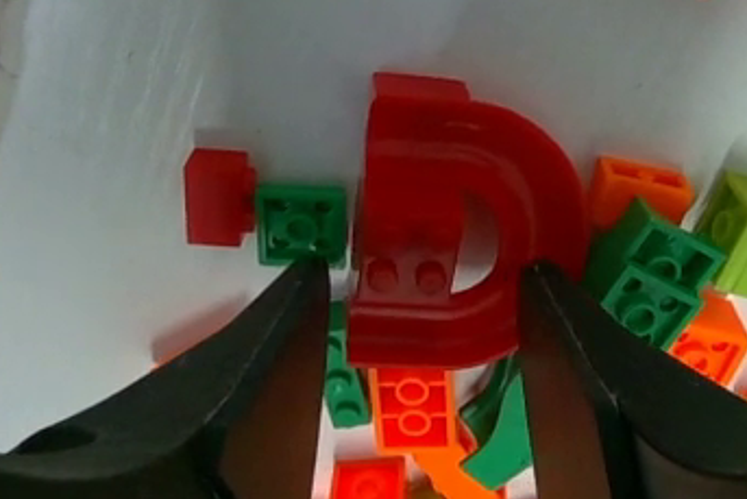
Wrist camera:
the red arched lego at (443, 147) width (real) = 4 centimetres
